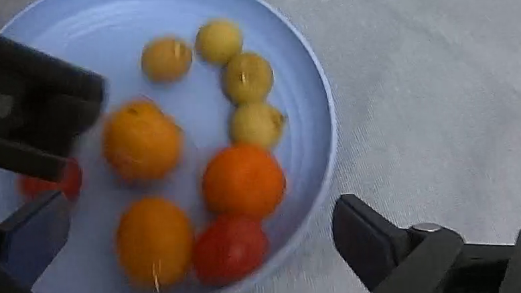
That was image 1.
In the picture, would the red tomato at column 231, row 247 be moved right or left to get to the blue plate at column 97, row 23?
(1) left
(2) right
1
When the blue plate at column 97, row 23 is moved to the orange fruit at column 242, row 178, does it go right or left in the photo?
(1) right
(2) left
1
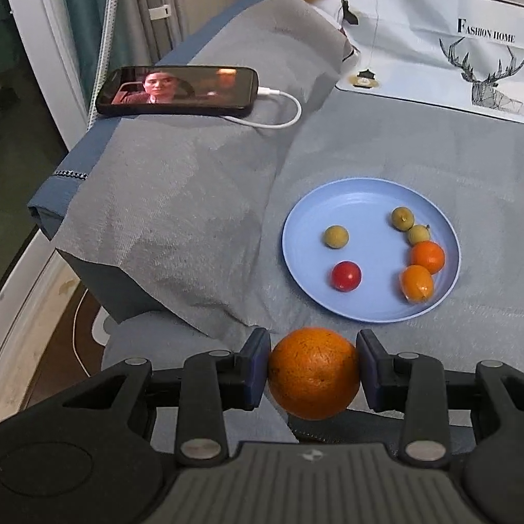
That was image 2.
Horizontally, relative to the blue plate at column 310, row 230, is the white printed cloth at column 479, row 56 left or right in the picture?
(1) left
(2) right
2
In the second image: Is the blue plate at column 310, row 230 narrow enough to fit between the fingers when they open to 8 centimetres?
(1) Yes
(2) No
2
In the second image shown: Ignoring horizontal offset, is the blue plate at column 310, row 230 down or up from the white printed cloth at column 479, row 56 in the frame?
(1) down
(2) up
1
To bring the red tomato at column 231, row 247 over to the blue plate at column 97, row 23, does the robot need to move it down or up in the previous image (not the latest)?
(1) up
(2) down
1
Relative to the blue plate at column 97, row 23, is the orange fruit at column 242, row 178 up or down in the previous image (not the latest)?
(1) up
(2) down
2
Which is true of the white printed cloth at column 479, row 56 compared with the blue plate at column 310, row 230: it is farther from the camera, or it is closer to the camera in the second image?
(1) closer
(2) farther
2
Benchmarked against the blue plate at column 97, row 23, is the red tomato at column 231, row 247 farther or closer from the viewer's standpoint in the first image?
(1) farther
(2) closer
2
